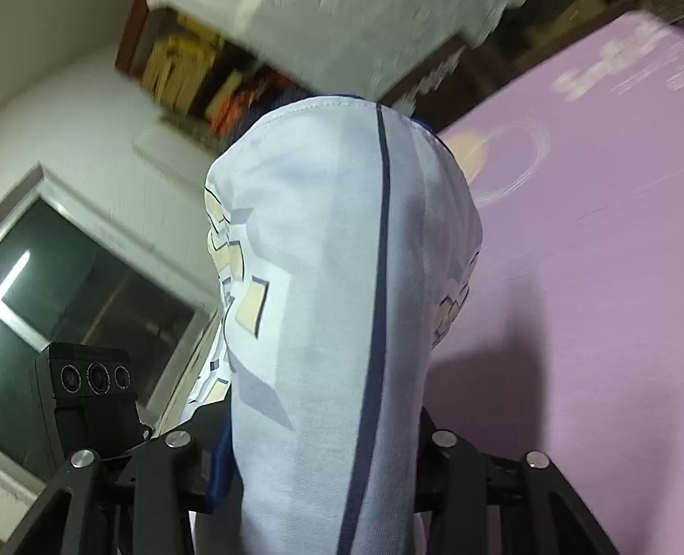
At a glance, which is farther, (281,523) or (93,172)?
(93,172)

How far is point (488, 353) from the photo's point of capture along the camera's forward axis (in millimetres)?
249

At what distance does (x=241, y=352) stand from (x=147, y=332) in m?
1.353

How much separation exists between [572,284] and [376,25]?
0.975 m

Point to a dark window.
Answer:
(47, 309)

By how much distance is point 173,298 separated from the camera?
4.225 feet

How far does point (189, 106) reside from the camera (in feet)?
4.312

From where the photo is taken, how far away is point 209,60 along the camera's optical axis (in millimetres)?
1129

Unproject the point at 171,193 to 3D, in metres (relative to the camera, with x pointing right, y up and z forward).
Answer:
(-0.757, 0.389, 1.299)

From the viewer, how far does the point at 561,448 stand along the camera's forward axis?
15.5cm

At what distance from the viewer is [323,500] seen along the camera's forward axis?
6.4 cm

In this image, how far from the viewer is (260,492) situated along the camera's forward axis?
6.8 centimetres

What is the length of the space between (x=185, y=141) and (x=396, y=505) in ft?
5.552

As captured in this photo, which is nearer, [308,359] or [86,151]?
[308,359]

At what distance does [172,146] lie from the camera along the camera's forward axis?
1.328 m

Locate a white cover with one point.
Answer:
(340,12)

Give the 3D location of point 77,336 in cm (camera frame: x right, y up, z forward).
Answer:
(-104.3, -22.2, 97.0)

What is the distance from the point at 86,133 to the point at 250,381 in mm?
1687

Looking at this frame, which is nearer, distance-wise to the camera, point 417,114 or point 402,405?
point 402,405
